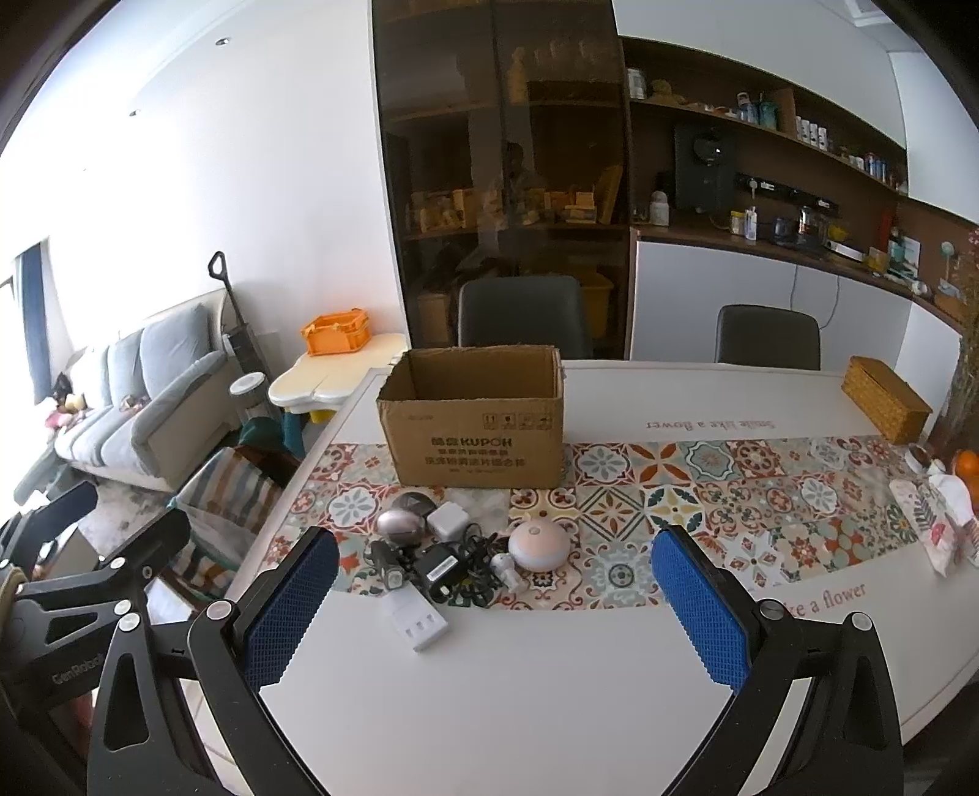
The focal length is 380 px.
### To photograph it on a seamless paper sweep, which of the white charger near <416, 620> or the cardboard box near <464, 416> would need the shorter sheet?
The white charger

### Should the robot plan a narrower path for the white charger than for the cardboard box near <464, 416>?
Yes

